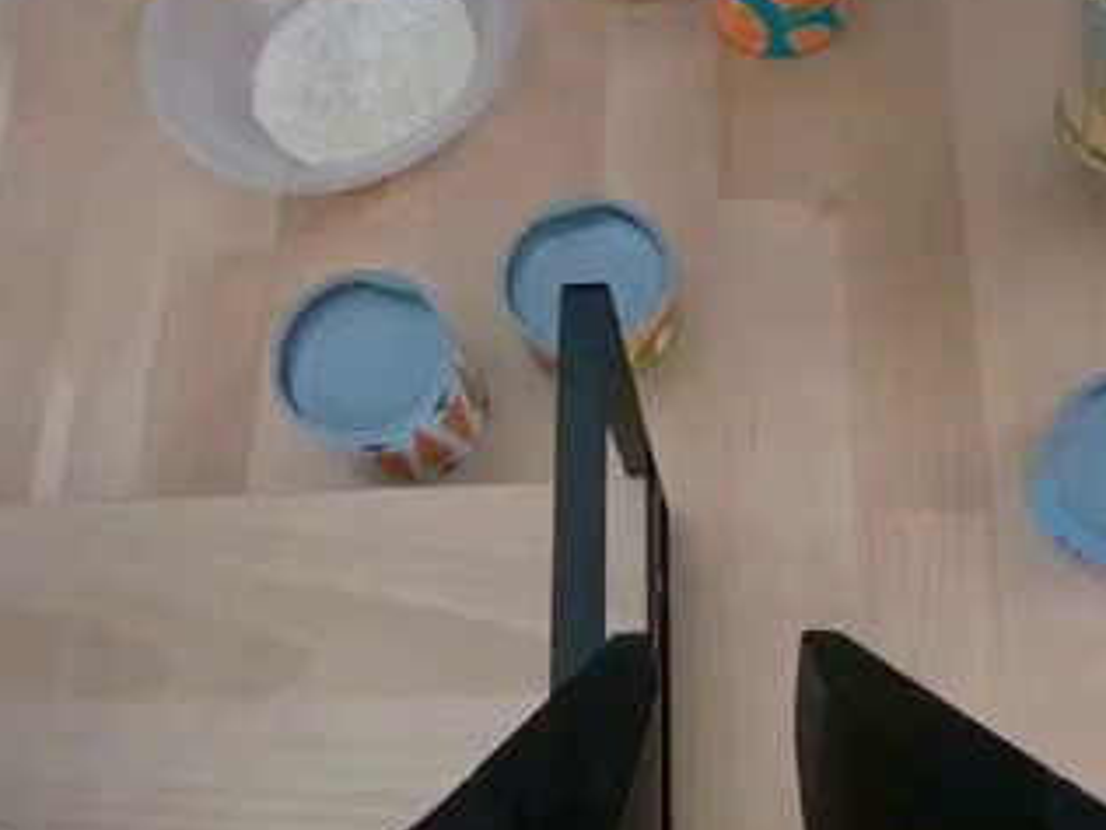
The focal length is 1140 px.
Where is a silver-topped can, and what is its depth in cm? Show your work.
Pixel: (376, 379)
Endpoints: (306, 427), (448, 337)
Apparent size = sqrt((448 - 306)**2 + (427 - 337)**2) = 168 px
Physical size ~ 5.8 cm
Depth = focal length * physical size / apparent size = 1140 * 5.8 / 168 = 39.4 cm
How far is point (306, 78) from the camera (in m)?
0.484
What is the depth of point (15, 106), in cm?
52.0
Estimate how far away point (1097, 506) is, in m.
0.369
